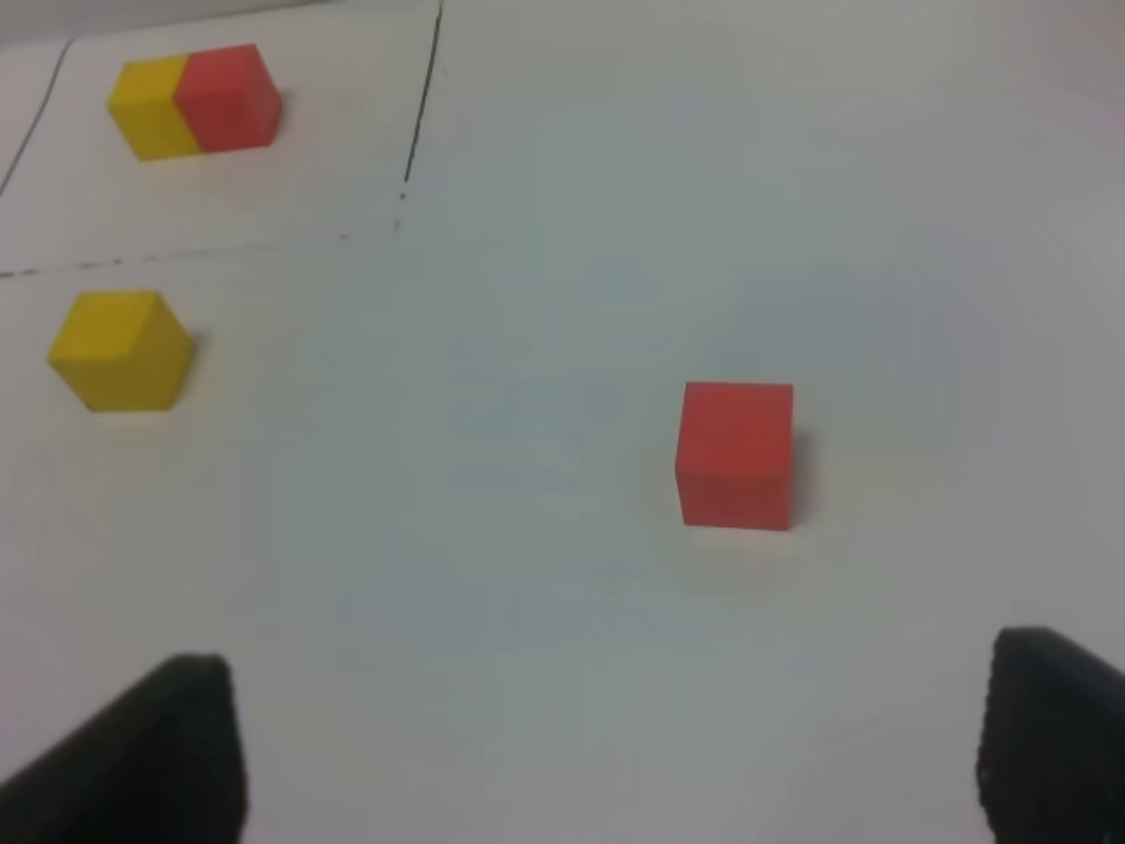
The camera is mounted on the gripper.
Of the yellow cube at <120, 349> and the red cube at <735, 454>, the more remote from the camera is the yellow cube.
